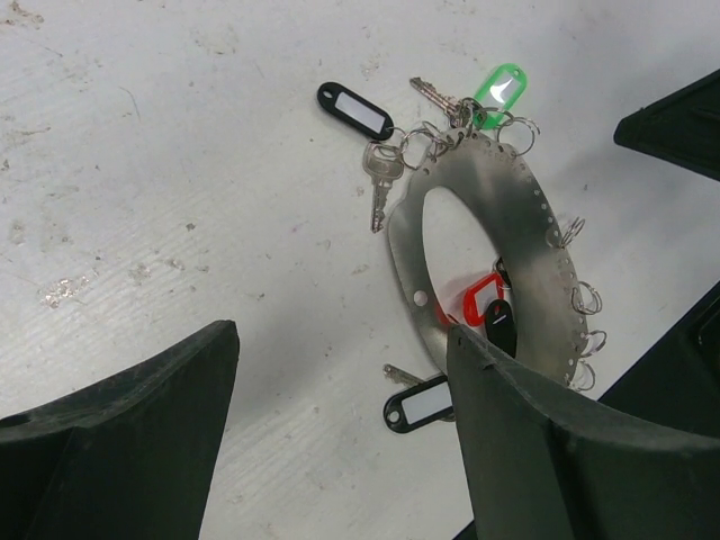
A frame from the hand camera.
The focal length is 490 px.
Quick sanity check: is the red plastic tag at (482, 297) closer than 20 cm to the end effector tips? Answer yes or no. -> Yes.
